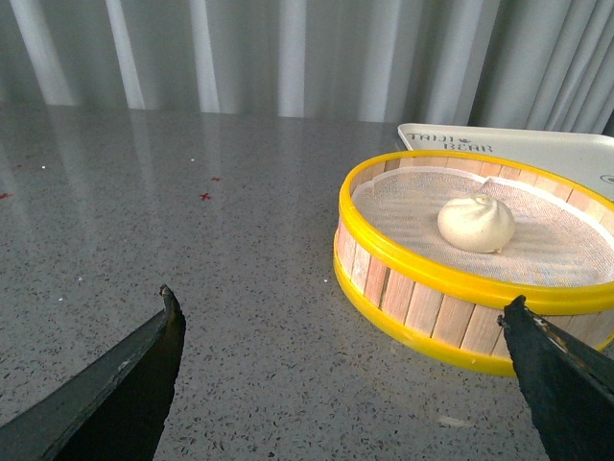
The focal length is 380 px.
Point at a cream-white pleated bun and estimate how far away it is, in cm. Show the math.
Pixel: (476, 223)
Edges: (476, 194), (476, 253)
Apparent size = 253 - 194 = 59 px
Physical size: about 4.7 cm
Distance = focal length * physical size / apparent size = 380 * 4.7 / 59 = 30.3 cm
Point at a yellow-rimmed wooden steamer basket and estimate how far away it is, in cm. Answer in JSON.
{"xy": [413, 298], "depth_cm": 23.7}
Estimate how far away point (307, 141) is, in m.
0.622
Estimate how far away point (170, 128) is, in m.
0.650
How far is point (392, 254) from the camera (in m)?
0.237
